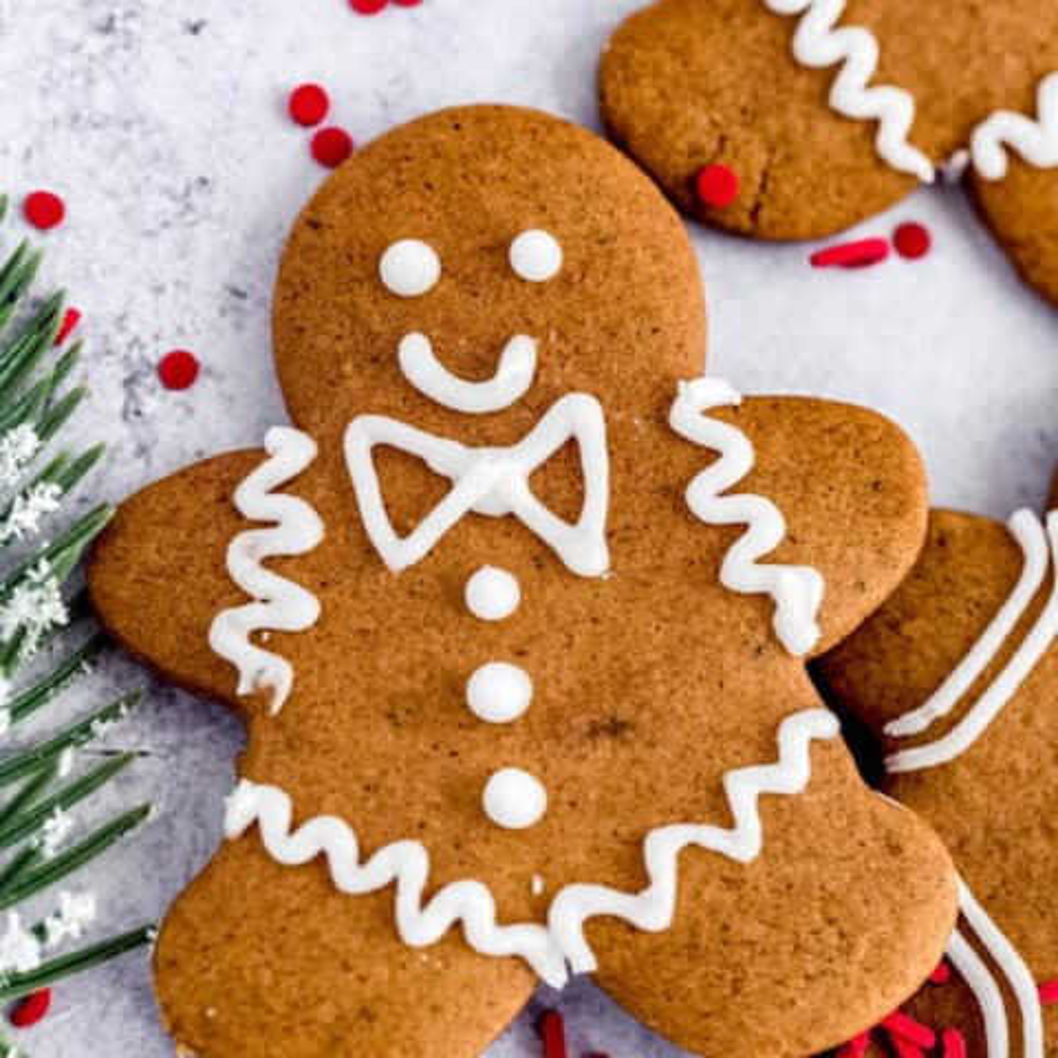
the icing smile at (463, 389) / the icing bow tie at (490, 483) distance (centimeters) ... 1
